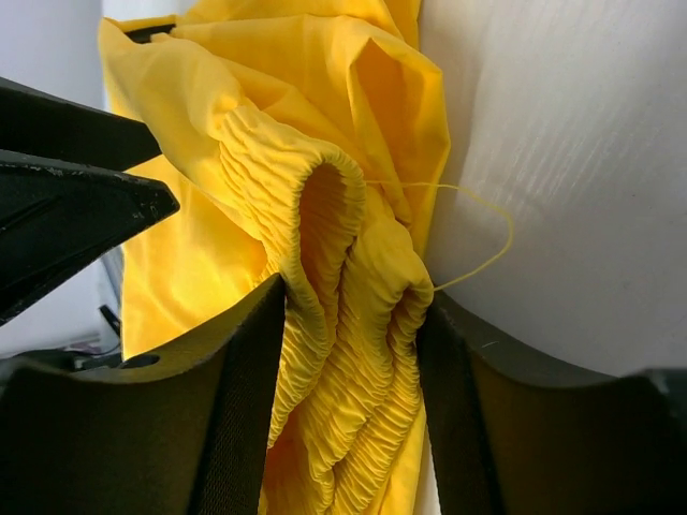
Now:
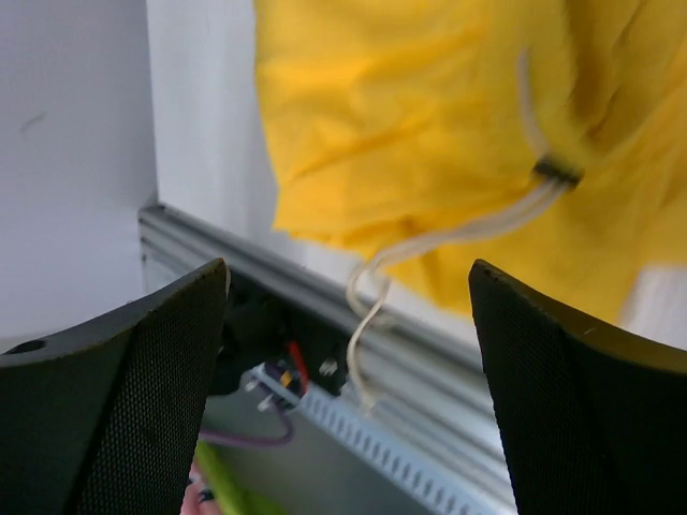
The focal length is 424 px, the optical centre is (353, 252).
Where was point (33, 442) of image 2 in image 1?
on the gripper
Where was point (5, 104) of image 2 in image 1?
out of view
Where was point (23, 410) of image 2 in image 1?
on the gripper
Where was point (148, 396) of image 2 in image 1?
on the gripper
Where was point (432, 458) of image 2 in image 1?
out of view
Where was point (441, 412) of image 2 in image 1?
out of view
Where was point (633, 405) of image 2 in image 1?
on the gripper
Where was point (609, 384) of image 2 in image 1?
on the gripper
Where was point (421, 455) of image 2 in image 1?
out of view
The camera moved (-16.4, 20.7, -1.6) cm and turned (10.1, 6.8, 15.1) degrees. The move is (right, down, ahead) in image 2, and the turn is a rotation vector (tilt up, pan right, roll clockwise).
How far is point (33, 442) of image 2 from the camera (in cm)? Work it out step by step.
Match in image 1: it moves with the camera, so can't triangulate
Estimated depth: about 6.3 cm
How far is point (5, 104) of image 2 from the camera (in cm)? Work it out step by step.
Match in image 1: out of view, so can't triangulate
Estimated depth: about 44.2 cm
